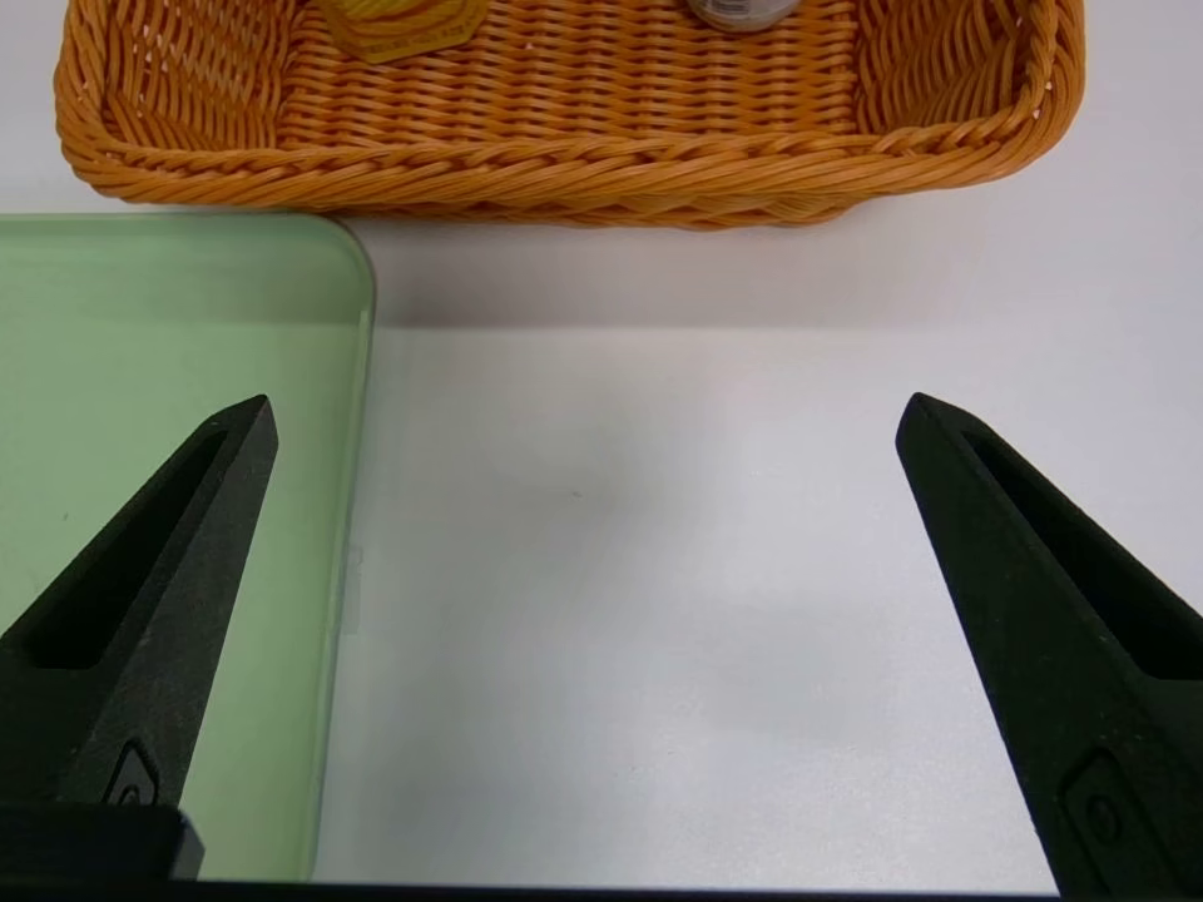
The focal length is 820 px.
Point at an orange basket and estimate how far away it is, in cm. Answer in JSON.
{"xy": [604, 117], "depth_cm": 31.3}
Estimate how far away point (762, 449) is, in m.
0.29
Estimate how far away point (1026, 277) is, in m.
0.29
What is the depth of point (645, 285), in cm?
30.7
